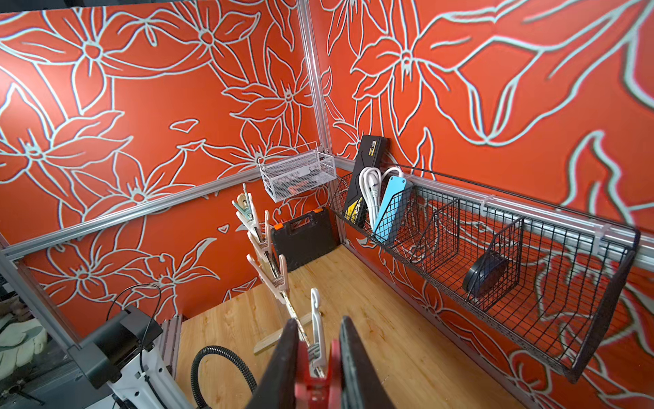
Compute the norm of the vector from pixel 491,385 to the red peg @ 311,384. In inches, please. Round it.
26 in.
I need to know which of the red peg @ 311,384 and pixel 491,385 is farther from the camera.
Pixel 491,385.
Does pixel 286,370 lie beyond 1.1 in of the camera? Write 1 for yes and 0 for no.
1
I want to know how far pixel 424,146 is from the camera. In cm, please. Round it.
53 cm.
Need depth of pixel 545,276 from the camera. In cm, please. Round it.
39 cm.
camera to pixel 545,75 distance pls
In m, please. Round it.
0.32 m.
